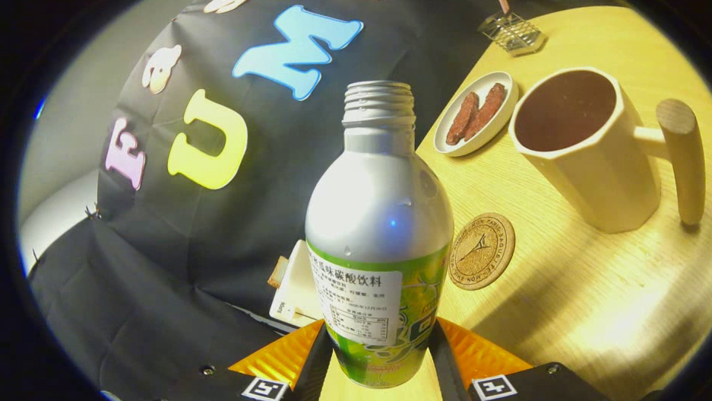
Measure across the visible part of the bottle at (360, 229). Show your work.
True size ≈ 5.3 cm
Opposite edges: (305, 218), (448, 248)
Apparent size = sqrt((448 - 305)^2 + (248 - 218)^2) = 146 px
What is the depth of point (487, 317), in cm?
21.3
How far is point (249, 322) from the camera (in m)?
0.753
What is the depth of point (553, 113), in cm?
12.9
